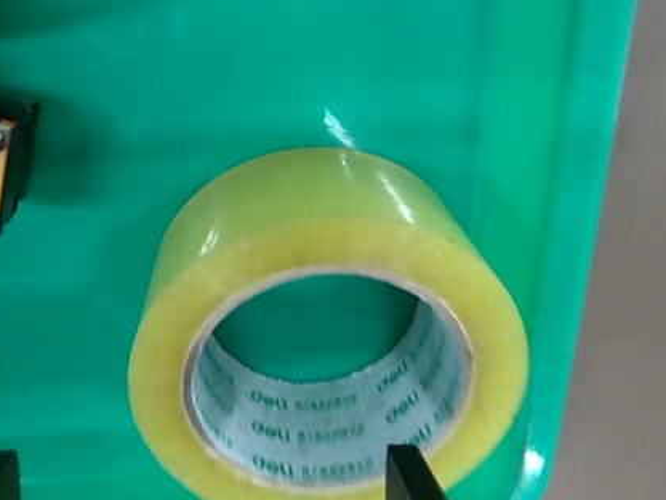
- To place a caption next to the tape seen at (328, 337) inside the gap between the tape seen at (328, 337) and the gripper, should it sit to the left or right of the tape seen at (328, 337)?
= left
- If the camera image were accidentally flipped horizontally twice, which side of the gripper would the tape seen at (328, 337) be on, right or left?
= right
